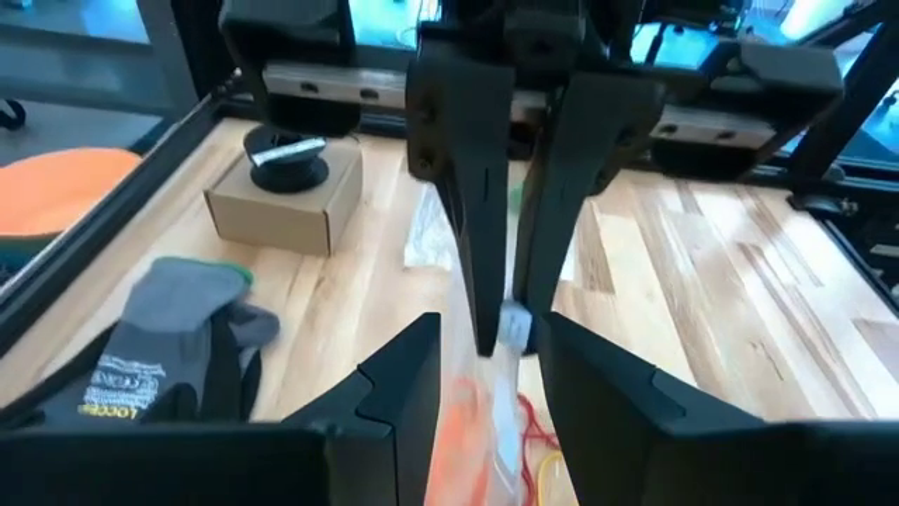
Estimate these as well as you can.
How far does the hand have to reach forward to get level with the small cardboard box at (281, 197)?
0.279 m
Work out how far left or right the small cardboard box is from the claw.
Left: 0.155 m
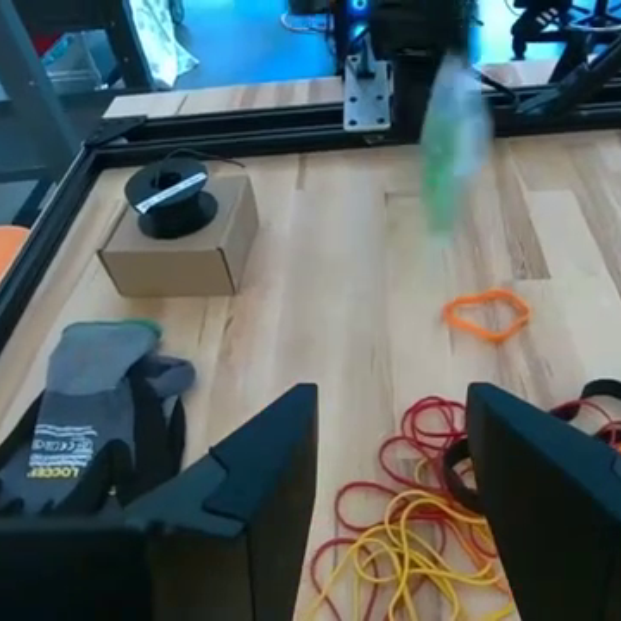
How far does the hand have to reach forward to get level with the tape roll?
0.346 m
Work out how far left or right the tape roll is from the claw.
Left: 0.145 m
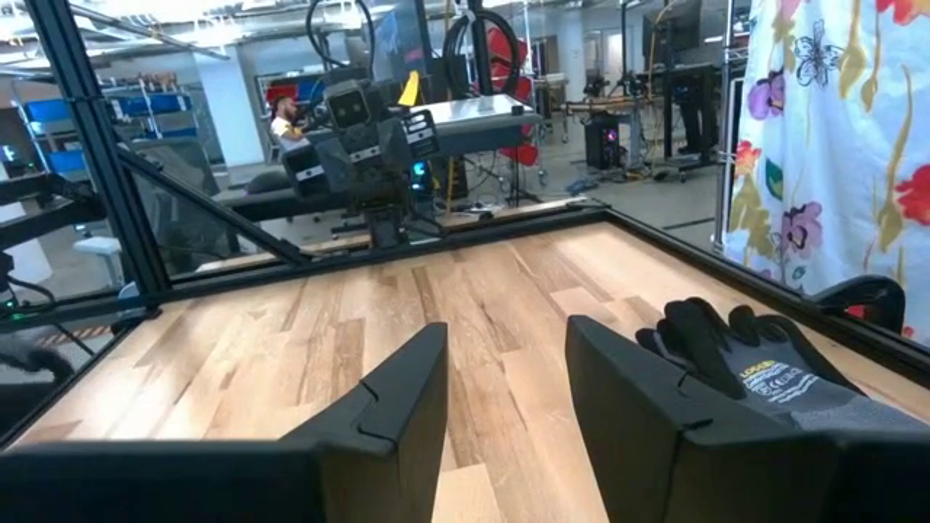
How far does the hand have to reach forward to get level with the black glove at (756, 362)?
0.217 m
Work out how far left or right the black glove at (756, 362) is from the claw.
Right: 0.216 m
